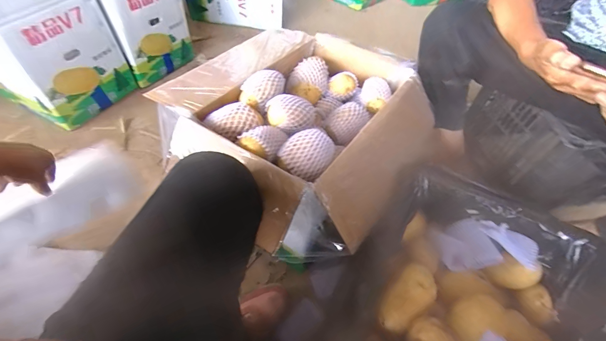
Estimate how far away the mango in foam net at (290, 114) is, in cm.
57.8
